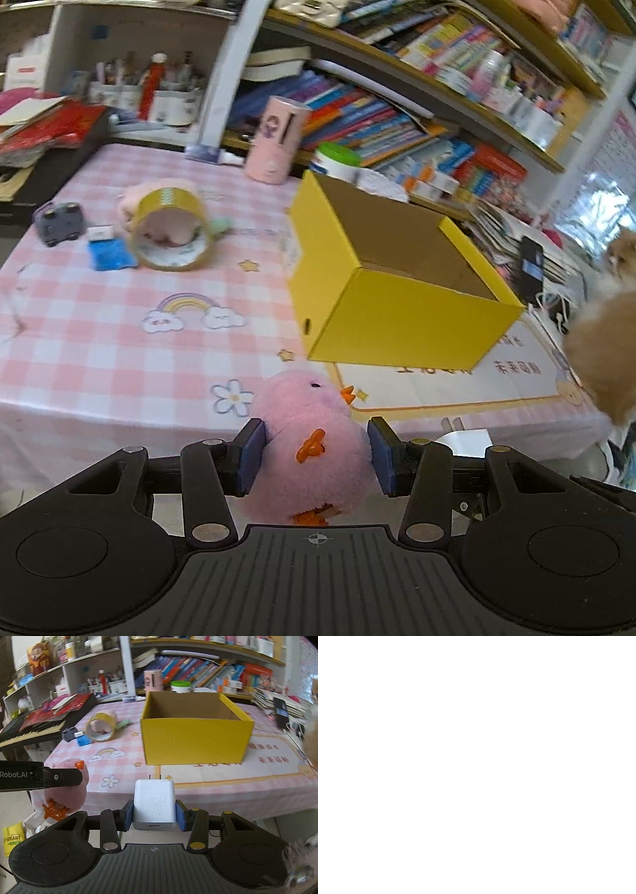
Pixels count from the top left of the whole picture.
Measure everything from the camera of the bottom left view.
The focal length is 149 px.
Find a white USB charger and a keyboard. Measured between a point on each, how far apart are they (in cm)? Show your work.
White USB charger: pixel (153, 804), depth ~ 12.0 cm
Keyboard: pixel (30, 731), depth ~ 60.6 cm
Gap in the image plane ~ 73.7 cm
Depth gap = 60.6 - 12.0 = 48.6 cm
Total distance = sqrt(gap in the image plane**2 + depth gap**2) = sqrt(73.7**2 + 48.6**2) = 88.3 cm
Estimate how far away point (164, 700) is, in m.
0.442
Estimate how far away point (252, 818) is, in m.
0.351
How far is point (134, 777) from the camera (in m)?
0.328
